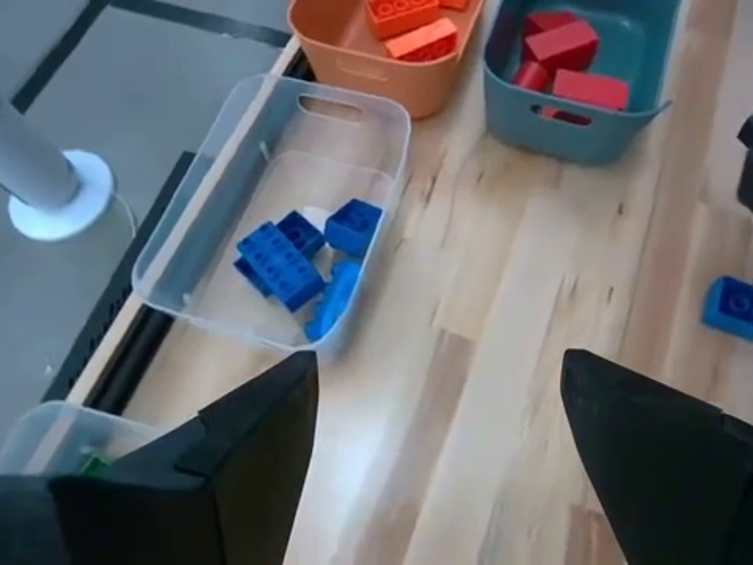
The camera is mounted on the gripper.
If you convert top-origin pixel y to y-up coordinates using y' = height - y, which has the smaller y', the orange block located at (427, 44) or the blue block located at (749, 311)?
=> The blue block.
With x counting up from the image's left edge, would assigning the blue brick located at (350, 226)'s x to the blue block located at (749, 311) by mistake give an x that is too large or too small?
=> Too small.
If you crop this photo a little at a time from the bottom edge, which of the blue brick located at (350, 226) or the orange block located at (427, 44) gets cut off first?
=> The blue brick.
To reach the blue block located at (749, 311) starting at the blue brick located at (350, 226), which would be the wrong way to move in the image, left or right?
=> Left.
